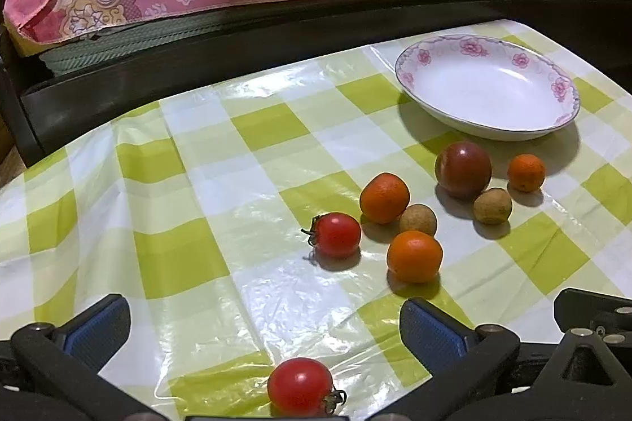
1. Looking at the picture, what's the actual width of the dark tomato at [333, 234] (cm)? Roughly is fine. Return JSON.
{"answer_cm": 3}
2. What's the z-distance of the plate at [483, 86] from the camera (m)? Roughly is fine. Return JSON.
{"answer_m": 0.37}
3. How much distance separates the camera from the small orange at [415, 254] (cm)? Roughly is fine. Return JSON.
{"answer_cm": 23}
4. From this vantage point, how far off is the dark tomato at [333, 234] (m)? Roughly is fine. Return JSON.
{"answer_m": 0.25}
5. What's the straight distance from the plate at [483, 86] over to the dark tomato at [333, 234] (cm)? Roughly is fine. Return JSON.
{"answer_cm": 26}
